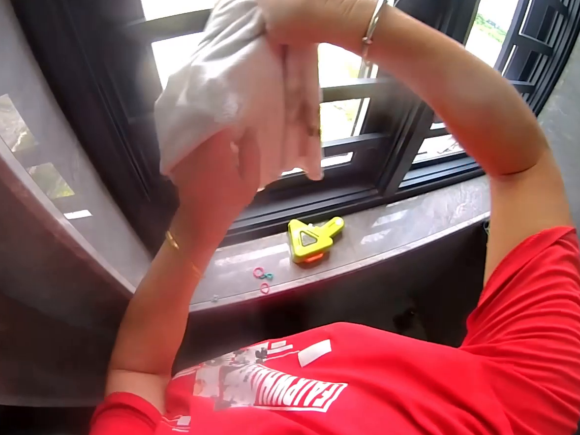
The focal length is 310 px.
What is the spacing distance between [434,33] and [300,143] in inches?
9.04

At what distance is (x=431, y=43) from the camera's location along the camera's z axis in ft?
0.624

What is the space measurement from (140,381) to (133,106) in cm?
34.7

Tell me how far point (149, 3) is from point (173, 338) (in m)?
0.434

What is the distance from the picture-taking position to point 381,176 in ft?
2.137

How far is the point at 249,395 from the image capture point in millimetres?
240

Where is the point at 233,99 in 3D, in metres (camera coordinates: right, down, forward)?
(-0.044, -0.099, 0.237)

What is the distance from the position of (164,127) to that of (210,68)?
0.243 feet

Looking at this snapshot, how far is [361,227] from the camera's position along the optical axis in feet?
2.206

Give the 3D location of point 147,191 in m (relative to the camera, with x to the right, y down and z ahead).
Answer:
(-0.225, -0.041, 0.445)

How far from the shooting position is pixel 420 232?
0.686 meters

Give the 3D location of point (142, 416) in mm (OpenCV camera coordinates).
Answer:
(-122, 184, 208)

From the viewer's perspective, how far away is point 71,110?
0.251 meters

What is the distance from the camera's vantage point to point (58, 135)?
23.5 cm

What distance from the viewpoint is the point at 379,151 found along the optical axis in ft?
1.964

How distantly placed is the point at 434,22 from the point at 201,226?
406mm

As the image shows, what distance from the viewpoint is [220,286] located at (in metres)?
0.563
